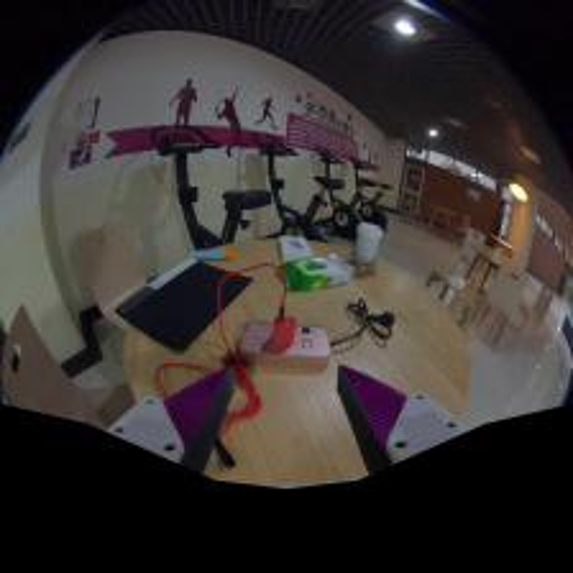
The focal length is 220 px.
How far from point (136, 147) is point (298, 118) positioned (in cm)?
220.8

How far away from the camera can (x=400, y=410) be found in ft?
0.27

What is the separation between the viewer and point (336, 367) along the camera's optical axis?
1.273 ft

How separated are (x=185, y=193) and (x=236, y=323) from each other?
4.181ft

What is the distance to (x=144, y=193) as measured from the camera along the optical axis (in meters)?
1.47

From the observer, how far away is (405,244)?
3.78m

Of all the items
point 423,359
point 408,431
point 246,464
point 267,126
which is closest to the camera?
point 408,431

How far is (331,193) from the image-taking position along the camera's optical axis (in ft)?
10.63

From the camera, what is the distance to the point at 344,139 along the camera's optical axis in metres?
3.60

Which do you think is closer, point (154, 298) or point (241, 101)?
point (154, 298)

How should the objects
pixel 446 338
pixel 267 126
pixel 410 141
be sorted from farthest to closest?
pixel 410 141 → pixel 267 126 → pixel 446 338

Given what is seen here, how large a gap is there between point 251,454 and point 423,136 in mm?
7250

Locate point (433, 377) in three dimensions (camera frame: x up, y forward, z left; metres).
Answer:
(-0.188, 0.355, -0.301)

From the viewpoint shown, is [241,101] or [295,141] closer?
[241,101]

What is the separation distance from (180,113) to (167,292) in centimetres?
183.8

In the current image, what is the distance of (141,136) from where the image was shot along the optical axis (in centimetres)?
118.4

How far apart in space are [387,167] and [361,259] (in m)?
7.12

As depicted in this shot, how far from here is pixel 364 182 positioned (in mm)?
2863

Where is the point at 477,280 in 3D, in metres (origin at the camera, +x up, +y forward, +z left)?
(0.093, 2.684, -3.170)

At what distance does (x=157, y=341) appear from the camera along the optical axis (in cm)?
38.7

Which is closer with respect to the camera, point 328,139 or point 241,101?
point 241,101

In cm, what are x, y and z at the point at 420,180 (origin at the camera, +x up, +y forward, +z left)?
(348.8, 580.2, -443.3)
